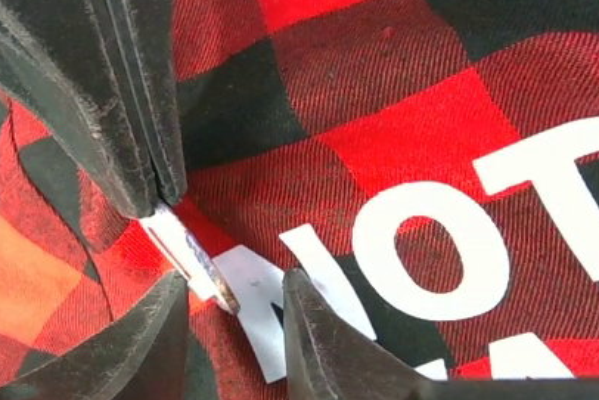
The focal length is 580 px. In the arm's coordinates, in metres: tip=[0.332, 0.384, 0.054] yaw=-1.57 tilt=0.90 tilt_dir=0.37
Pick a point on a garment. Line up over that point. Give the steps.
Garment: pixel (397, 15)
Going straight down, the gripper lands at: (255, 276)
Error right in the image ≈ 0.038 m
Error up in the image ≈ 0.067 m
Image right, in the arm's axes = (cos(yaw), sin(yaw)) = (cos(-1.57), sin(-1.57)) = (0.001, -1.000)
Image up, in the arm's axes = (-sin(yaw), cos(yaw)) = (1.000, 0.001)
Move = error right × image right + error up × image up = 0.038 × (0.001, -1.000) + 0.067 × (1.000, 0.001) = (0.067, -0.038) m
Goal = tip + move = (0.332, 0.384) + (0.067, -0.038) = (0.399, 0.346) m
Length of the move = √(0.067² + (-0.038)²) = 0.077 m
Lined up before the move (within 0.02 m)? 0.077 ≥ 0.02, so no
